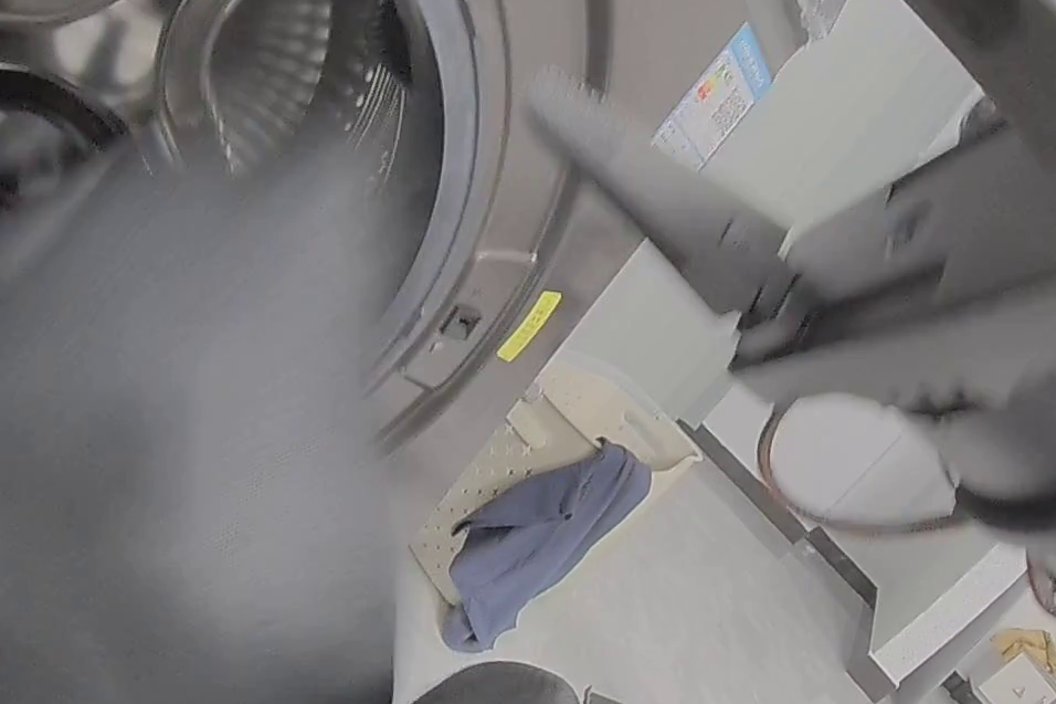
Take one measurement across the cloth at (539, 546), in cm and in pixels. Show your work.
True span ≈ 13.7 cm
Edge pixels: (493, 498), (566, 574)
Span in pixels = √((566 - 493)² + (574 - 498)²) = 105 px
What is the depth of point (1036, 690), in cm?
175.0
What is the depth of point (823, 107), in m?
1.43
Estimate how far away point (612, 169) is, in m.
0.13
